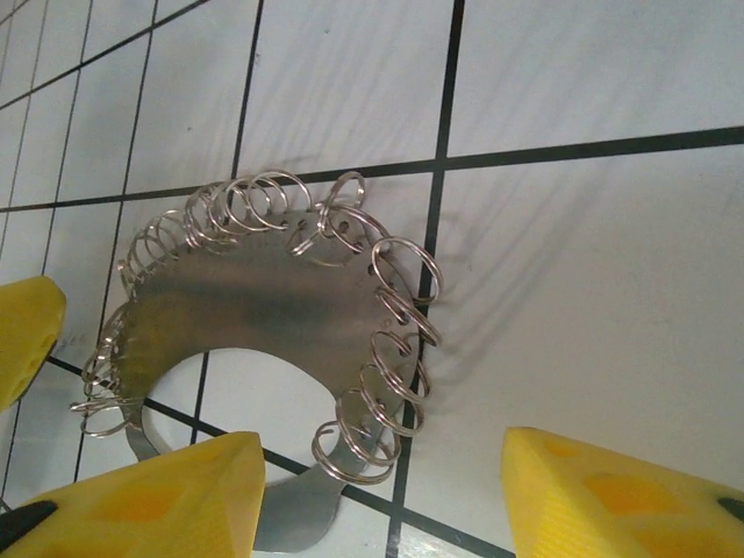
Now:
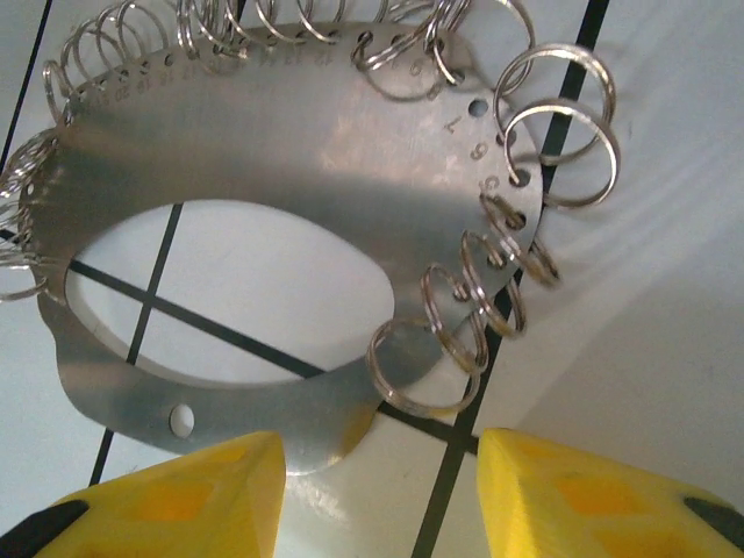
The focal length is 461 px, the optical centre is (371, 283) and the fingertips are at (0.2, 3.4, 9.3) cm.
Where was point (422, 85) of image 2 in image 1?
[339, 255]
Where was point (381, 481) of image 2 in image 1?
[350, 551]
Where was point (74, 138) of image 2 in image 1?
[139, 310]
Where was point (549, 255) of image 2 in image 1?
[427, 373]
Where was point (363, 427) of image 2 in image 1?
[334, 509]
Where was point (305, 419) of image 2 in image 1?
[298, 507]
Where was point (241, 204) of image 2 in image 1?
[240, 350]
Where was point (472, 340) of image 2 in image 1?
[391, 436]
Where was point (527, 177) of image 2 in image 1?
[408, 316]
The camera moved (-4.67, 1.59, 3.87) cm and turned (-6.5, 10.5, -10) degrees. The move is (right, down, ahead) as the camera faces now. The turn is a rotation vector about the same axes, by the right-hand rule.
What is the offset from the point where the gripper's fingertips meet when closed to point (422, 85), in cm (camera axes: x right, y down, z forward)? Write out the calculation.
Match in image 1: (339, 255)
Lens distortion: small
Corrected for the turn = (339, 255) rotated by (6.5, -10.5, 10) degrees = (262, 187)
Parallax in x = 262 - 422 = -160 px
Pixels from centre = 262 - 371 = -109 px
Depth = (focal length · move right - pixels from centre · move ahead) / parallax = (461 · (-4.67) - (-109) · 3.87) / (-160) = (-2152.87 - (-421.83)) / (-160) = -1731.04 / (-160) = 10.8 cm
Right of the camera = (x - centre x) · depth / focal length = (422 - 371) · 10.8 / 461 = 1.2 cm
Down from the camera = (y - centre y) · depth / focal length = (85 - 283) · 10.8 / 461 = -4.6 cm
From the fingertips = (right, down, depth) - fingertips = (1.2, -4.6, 10.8) - (0.2, 3.4, 9.3) = (1.0, -8.0, 1.5) cm
Between the fingers? no
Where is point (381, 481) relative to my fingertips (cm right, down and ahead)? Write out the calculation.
Match in image 1: (350, 551)
Lens distortion: small
Corrected for the turn = (350, 551) rotated by (6.5, -10.5, 10) degrees = (226, 478)
Parallax in x = 226 - 381 = -155 px
Pixels from centre = 226 - 371 = -145 px
Depth = (focal length · move right - pixels from centre · move ahead) / parallax = (461 · (-4.67) - (-145) · 3.87) / (-155) = (-2152.87 - (-561.15)) / (-155) = -1591.72 / (-155) = 10.3 cm
Right of the camera = (x - centre x) · depth / focal length = (381 - 371) · 10.3 / 461 = 0.2 cm
Down from the camera = (y - centre y) · depth / focal length = (481 - 283) · 10.3 / 461 = 4.4 cm
From the fingertips = (right, down, depth) - fingertips = (0.2, 4.4, 10.3) - (0.2, 3.4, 9.3) = (0.0, 1.0, 1.0) cm
Between the fingers? maybe
